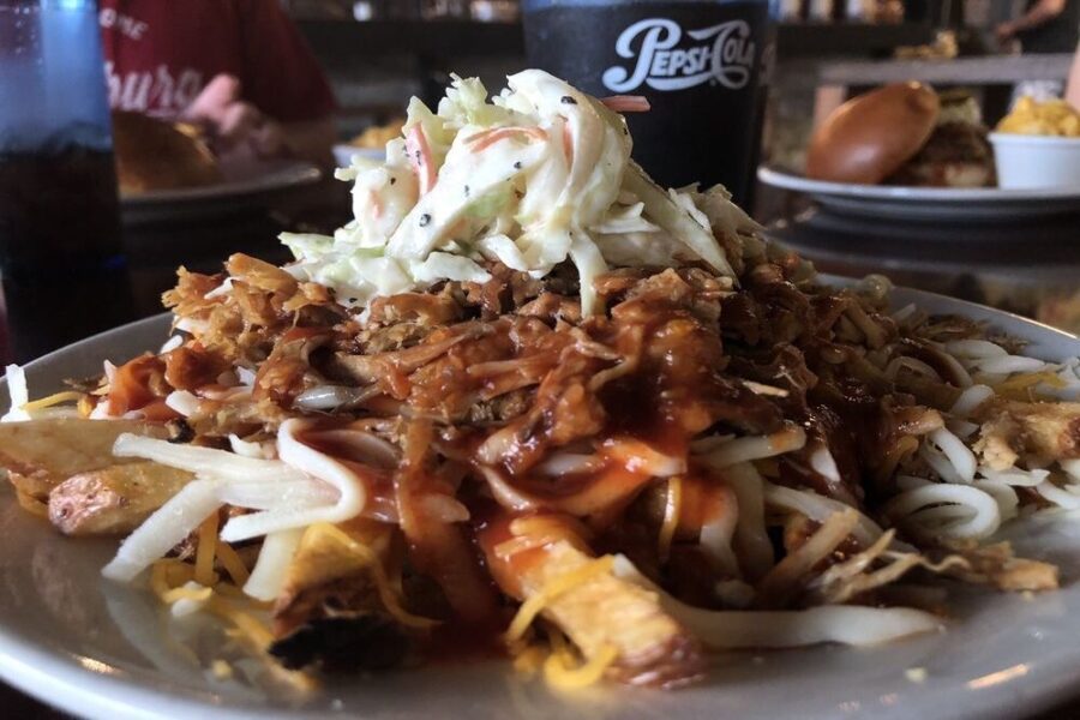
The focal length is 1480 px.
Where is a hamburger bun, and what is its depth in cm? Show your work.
Location: (873, 135)
Opposite edges: (807, 173), (937, 97)
Size in pixels = √((937 - 807)² + (173 - 97)²) = 151 px
True size ≈ 9.5 cm
Distance = focal length · true size / size in pixels = 1480 · 9.5 / 151 = 93.1 cm
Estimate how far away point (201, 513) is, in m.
0.45
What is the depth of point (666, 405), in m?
0.43
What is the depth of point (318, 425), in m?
0.45
